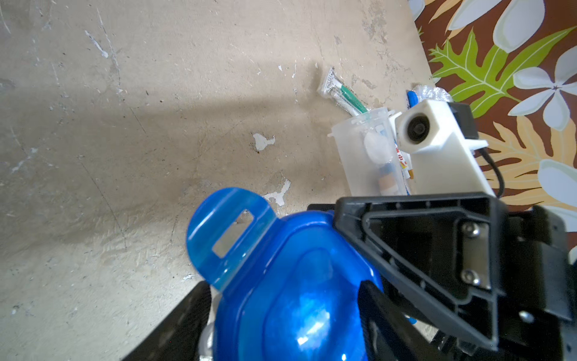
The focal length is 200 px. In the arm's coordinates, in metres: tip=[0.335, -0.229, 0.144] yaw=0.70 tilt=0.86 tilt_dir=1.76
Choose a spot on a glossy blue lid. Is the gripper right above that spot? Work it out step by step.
Glossy blue lid: at (287, 277)
Spot straight below the gripper: (287, 292)
Offset right in the image ≈ -0.003 m
Offset up in the image ≈ 0.008 m
Image right, in the arm's axes = (cos(yaw), sin(yaw)) = (cos(0.70), sin(0.70)) = (0.765, 0.644)
Image up, in the arm's axes = (-sin(yaw), cos(yaw)) = (-0.644, 0.765)
Move = offset right × image right + offset up × image up = -0.003 × (0.765, 0.644) + 0.008 × (-0.644, 0.765) = (-0.007, 0.004) m
Goal = tip + move = (0.335, -0.229) + (-0.007, 0.004) = (0.328, -0.225) m
Distance to move = √((-0.007)² + 0.004²) = 0.008 m
Lined up (within 0.02 m)? 0.008 < 0.02, so yes
